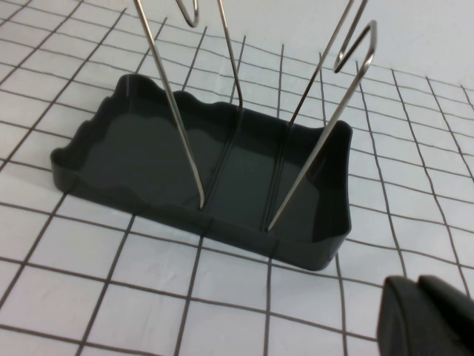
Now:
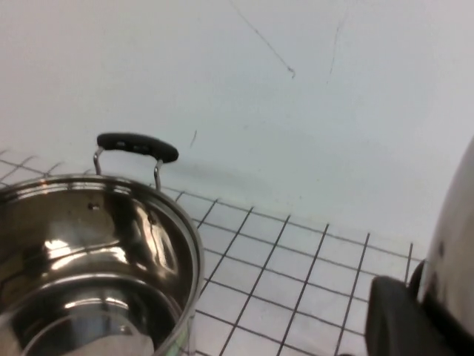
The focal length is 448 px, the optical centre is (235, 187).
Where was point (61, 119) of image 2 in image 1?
out of view
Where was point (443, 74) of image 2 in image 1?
out of view
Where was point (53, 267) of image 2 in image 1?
out of view
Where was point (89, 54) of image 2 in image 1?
out of view
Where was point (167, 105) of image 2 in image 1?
out of view
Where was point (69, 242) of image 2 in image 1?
out of view
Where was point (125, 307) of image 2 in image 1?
out of view
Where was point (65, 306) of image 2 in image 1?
out of view
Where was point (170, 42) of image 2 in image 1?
out of view
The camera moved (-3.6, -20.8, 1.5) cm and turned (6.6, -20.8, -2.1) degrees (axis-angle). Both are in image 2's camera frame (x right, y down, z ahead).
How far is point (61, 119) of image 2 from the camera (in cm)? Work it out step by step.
Match in image 1: out of view, so can't triangulate
Depth by eye ≈ 58.1 cm
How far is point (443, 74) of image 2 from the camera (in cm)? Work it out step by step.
Match in image 1: out of view, so can't triangulate
Depth by eye ≈ 38.4 cm
